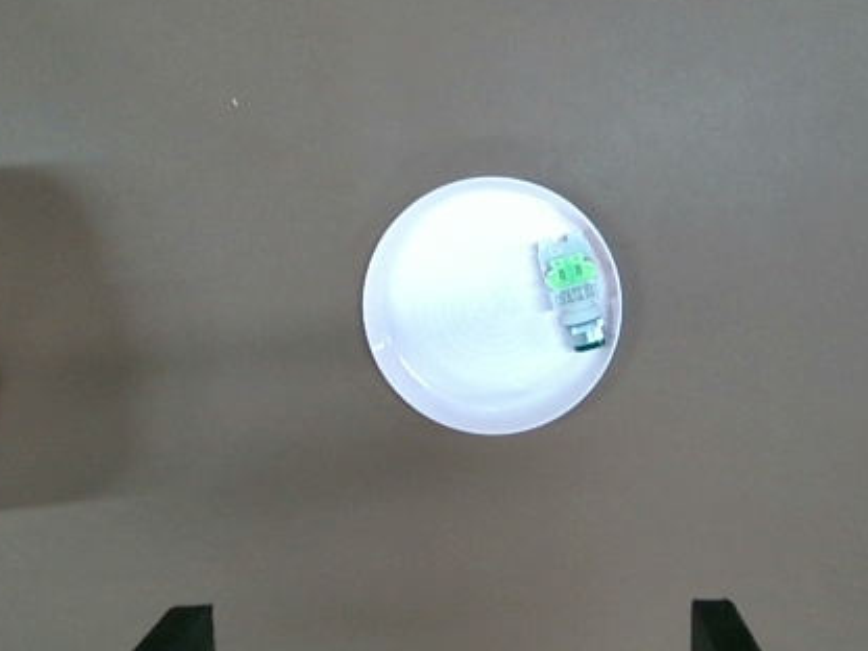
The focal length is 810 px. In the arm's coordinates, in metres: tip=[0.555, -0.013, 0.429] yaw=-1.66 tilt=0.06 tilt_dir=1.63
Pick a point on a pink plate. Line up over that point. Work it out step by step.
Pink plate: pixel (462, 341)
Spot straight below the gripper: (521, 331)
Offset right in the image ≈ -0.043 m
Offset up in the image ≈ -0.007 m
Image right, in the arm's axes = (cos(yaw), sin(yaw)) = (cos(-1.66), sin(-1.66)) = (-0.089, -0.996)
Image up, in the arm's axes = (-sin(yaw), cos(yaw)) = (0.996, -0.089)
Move = offset right · image right + offset up · image up = -0.043 · (-0.089, -0.996) + (-0.007) · (0.996, -0.089) = (-0.003, 0.043) m
Goal = tip + move = (0.555, -0.013) + (-0.003, 0.043) = (0.552, 0.030) m
Distance to move = √((-0.003)² + 0.043²) = 0.043 m
Lined up before the move (within 0.02 m)? 0.043 ≥ 0.02, so no
